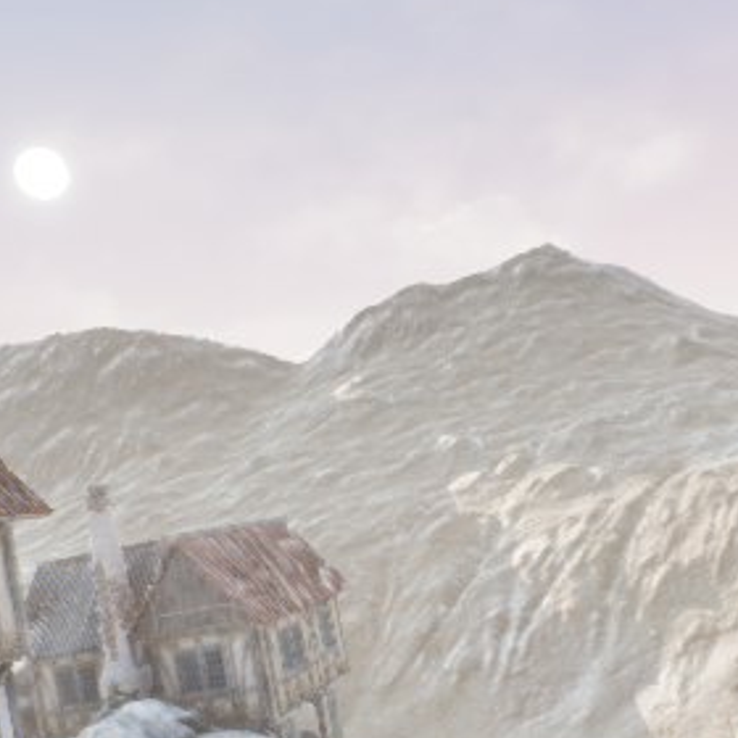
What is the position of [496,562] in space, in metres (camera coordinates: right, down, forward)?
(9.28, 14.28, 58.64)

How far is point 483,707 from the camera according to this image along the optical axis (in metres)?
44.6

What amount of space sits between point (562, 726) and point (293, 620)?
841 inches

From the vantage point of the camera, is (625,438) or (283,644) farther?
(625,438)

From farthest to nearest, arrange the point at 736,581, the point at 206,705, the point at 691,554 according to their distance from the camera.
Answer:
1. the point at 691,554
2. the point at 736,581
3. the point at 206,705

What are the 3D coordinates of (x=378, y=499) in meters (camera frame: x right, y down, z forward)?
(1.05, 12.81, 77.93)

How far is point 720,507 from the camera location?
53.9 metres

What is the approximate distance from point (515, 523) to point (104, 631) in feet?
147

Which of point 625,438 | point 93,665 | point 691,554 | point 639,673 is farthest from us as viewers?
point 625,438

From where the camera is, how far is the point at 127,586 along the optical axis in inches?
1046

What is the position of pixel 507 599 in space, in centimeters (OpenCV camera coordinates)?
(924, 1558, 5373)

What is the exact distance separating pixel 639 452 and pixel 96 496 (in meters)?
56.2

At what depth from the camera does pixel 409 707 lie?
46.4 m

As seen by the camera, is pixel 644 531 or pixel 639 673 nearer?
pixel 639 673

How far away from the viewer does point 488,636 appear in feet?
164

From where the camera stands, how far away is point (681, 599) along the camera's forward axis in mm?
47255

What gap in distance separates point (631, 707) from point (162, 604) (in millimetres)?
26707

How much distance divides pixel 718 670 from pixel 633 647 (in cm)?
563

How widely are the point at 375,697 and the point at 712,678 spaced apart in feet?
63.4

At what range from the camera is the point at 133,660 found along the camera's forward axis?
84.4ft

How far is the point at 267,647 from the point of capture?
82.2ft

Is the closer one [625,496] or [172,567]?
[172,567]

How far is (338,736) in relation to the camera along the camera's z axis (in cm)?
2854
